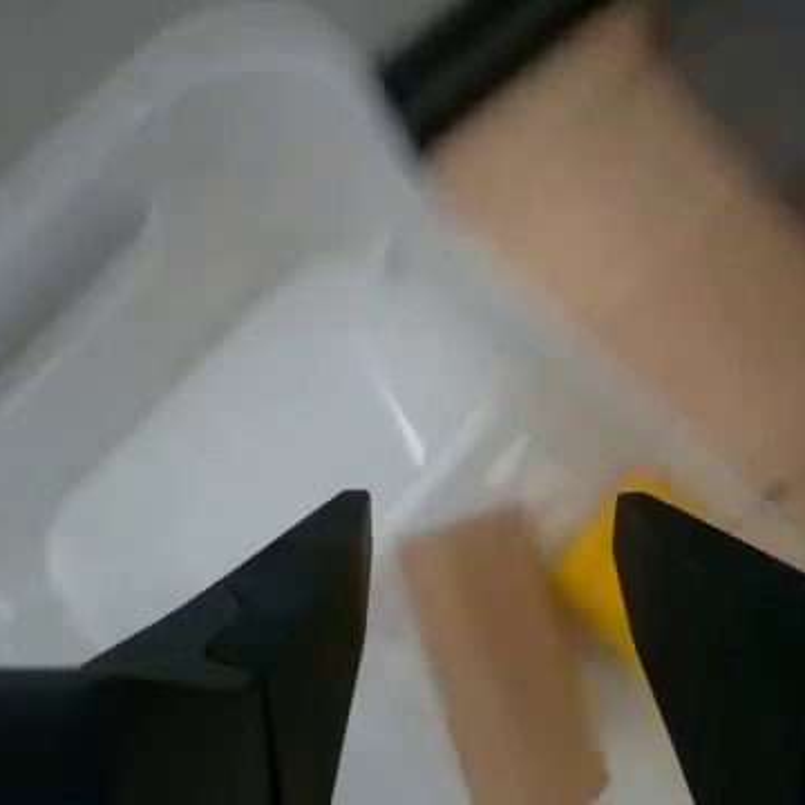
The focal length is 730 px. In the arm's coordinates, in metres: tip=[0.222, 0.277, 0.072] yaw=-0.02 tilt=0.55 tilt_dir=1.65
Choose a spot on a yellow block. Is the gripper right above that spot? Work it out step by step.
Yellow block: at (591, 575)
Where the gripper would land: (486, 544)
Error right in the image ≈ 0.021 m
Error up in the image ≈ -0.008 m
Image right, in the arm's axes = (cos(yaw), sin(yaw)) = (cos(-0.02), sin(-0.02)) = (1.000, -0.020)
Image up, in the arm's axes = (-sin(yaw), cos(yaw)) = (0.020, 1.000)
Move = error right × image right + error up × image up = 0.021 × (1.000, -0.020) + (-0.008) × (0.020, 1.000) = (0.021, -0.008) m
Goal = tip + move = (0.222, 0.277) + (0.021, -0.008) = (0.243, 0.269) m
Distance to move = √(0.021² + (-0.008)²) = 0.022 m
Lined up (within 0.02 m)? 0.022 ≥ 0.02, so no
